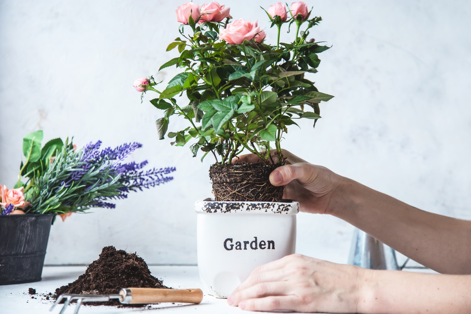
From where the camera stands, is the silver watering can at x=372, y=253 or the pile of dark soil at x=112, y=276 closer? pile of dark soil
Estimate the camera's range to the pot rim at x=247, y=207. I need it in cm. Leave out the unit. 75.2
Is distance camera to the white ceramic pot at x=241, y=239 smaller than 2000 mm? Yes
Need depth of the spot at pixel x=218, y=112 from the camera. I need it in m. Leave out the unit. 0.710
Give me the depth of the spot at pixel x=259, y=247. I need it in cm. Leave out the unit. 75.9
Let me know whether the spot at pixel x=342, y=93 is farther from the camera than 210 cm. No
